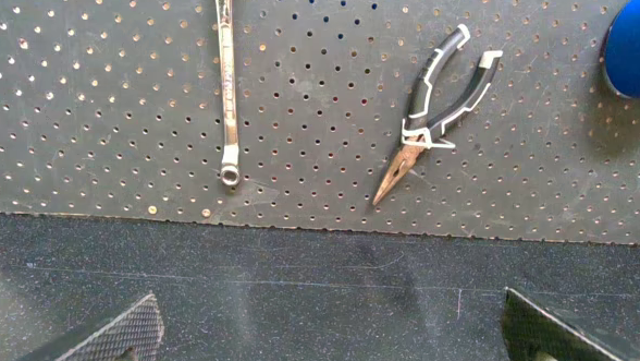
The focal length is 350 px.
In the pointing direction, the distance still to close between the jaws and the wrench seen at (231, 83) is 0.23 metres.
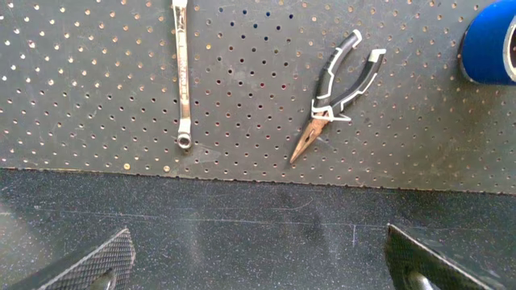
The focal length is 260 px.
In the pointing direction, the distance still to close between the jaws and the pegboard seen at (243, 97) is 0.24 metres.
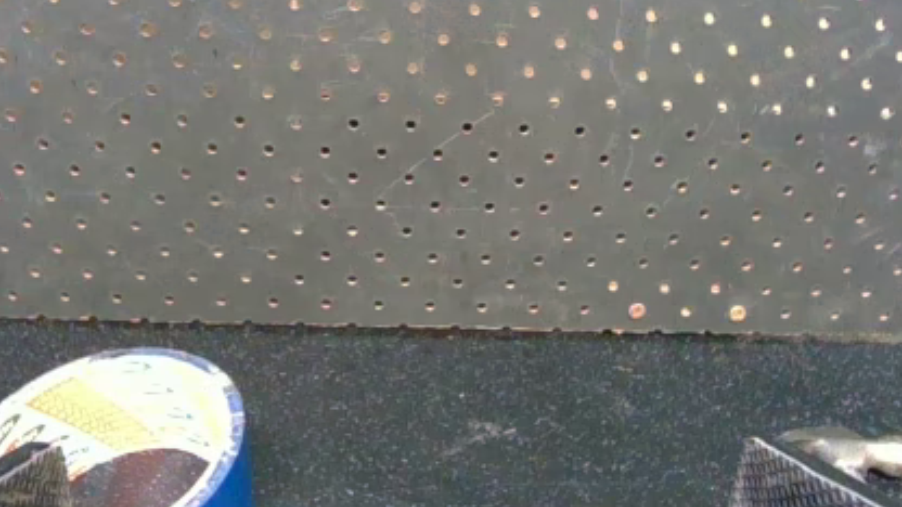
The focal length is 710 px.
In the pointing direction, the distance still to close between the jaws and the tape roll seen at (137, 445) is 0.14 metres.
